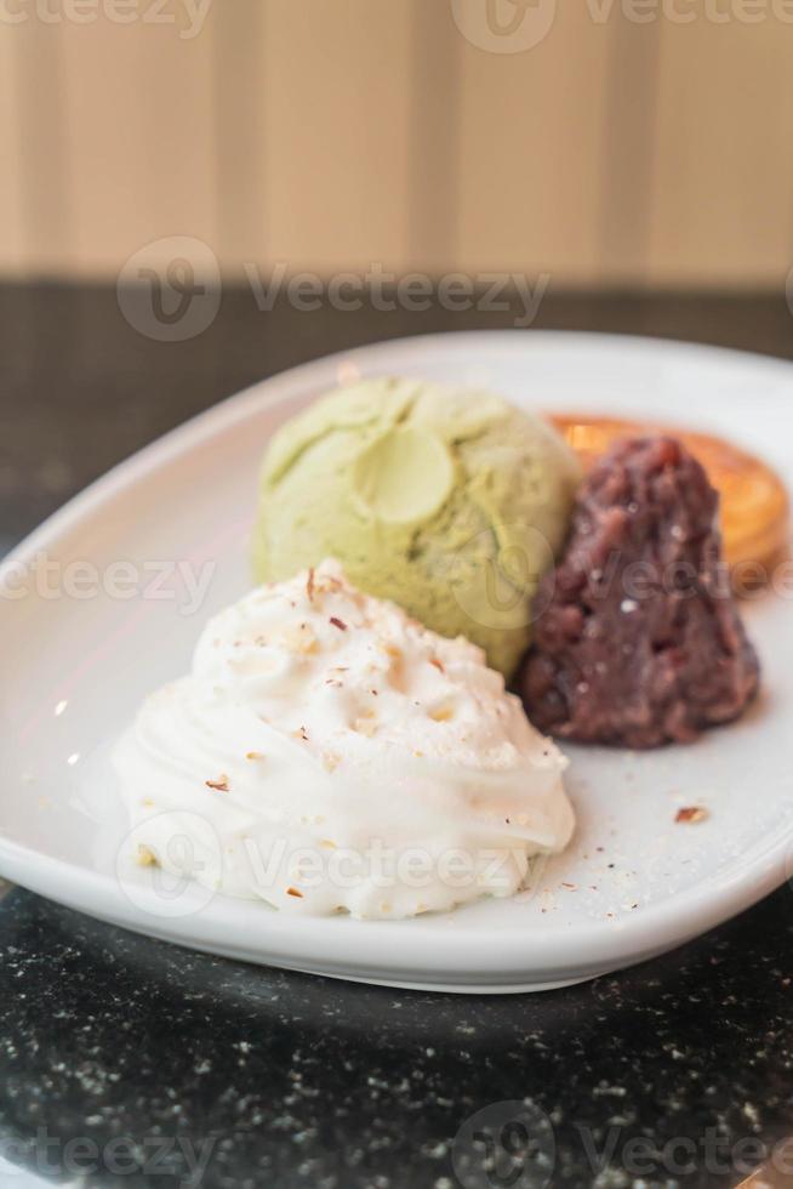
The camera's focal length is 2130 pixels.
Q: What would you say the width of the green tea ice cream scoop seen at (421,505) is?
A: 5.6 cm
Q: Say the depth of the green tea ice cream scoop seen at (421,505).
A: 38.5 cm
Q: Pick the nearer of the red bean paste mound seen at (639,609) and the whipped cream swirl seen at (341,761).
A: the whipped cream swirl
Q: real length of the red bean paste mound seen at (639,609)?
A: 5.4 cm
Q: How wide does the hand have to open to take the whipped cream swirl seen at (341,761)?
A: 6.7 cm
Q: Is the red bean paste mound seen at (639,609)'s width under 1.5 cm?
A: no
